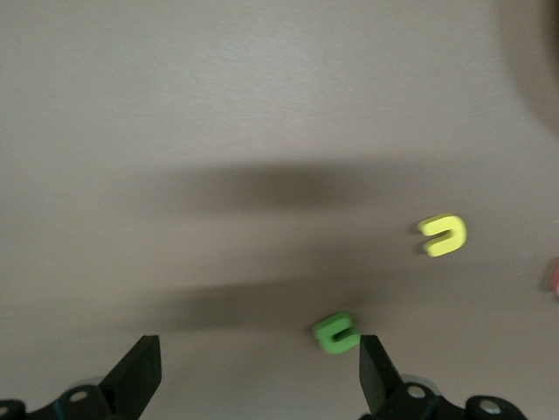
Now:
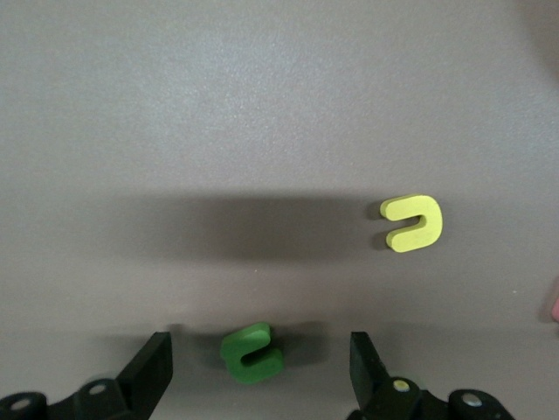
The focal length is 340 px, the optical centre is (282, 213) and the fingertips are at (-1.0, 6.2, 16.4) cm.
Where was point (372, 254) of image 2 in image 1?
[414, 258]
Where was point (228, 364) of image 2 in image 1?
[323, 341]
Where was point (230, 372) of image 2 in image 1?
[324, 346]
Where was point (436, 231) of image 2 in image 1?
[461, 239]
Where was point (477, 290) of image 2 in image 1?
[492, 275]
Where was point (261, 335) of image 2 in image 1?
[344, 321]
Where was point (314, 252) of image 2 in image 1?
[372, 260]
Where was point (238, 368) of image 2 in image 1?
[329, 344]
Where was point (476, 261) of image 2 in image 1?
[491, 255]
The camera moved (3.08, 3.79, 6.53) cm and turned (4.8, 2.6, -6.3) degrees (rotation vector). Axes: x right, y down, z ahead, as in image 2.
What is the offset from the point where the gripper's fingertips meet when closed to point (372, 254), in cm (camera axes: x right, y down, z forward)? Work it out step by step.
Same point in image 1: (414, 258)
Lens distortion: small
With the camera's turn undone = (414, 258) rotated by (-4.8, -2.6, 6.3) degrees = (391, 300)
Shift in y = 300 - 254 = 46 px
Pixels from centre = 300 - 213 = 87 px
Depth = (focal length · move down - pixels from centre · move ahead) / shift = (340 · 3.79 - 87 · 6.53) / 46 = (1288.6 - 568.11) / 46 = 720.49 / 46 = 15.7 cm
Right of the camera = (x - centre x) · depth / focal length = (372 - 282) · 15.7 / 340 = 4.2 cm
Down from the camera = (y - centre y) · depth / focal length = (254 - 213) · 15.7 / 340 = 1.9 cm
Offset = (right, down, depth) - fingertips = (4.2, 1.9, 15.7) - (-1.0, 6.2, 16.4) = (5.2, -4.3, -0.7) cm
Between the fingers? no
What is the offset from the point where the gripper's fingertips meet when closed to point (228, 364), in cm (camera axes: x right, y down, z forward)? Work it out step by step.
Same point in image 1: (323, 341)
Lens distortion: small
With the camera's turn undone = (323, 341) rotated by (-4.8, -2.6, 6.3) degrees = (292, 377)
Shift in x = 292 - 228 = 64 px
Pixels from centre = 292 - 282 = 10 px
Depth = (focal length · move right - pixels from centre · move ahead) / shift = (340 · 3.08 - 10 · 6.53) / 64 = (1047.2 - 65.3) / 64 = 981.9 / 64 = 15.3 cm
Right of the camera = (x - centre x) · depth / focal length = (228 - 282) · 15.3 / 340 = -2.4 cm
Down from the camera = (y - centre y) · depth / focal length = (364 - 213) · 15.3 / 340 = 6.8 cm
Offset = (right, down, depth) - fingertips = (-2.4, 6.8, 15.3) - (-1.0, 6.2, 16.4) = (-1.4, 0.6, -1.1) cm
Between the fingers? yes
